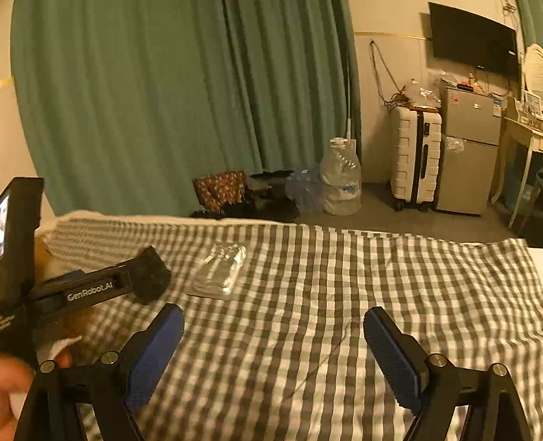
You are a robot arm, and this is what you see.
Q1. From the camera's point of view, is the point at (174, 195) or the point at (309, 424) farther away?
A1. the point at (174, 195)

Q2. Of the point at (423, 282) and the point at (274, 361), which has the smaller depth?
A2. the point at (274, 361)

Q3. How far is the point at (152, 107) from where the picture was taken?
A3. 1059 mm

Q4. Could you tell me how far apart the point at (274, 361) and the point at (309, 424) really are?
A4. 70 mm

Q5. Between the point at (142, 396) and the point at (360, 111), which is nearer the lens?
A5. the point at (142, 396)

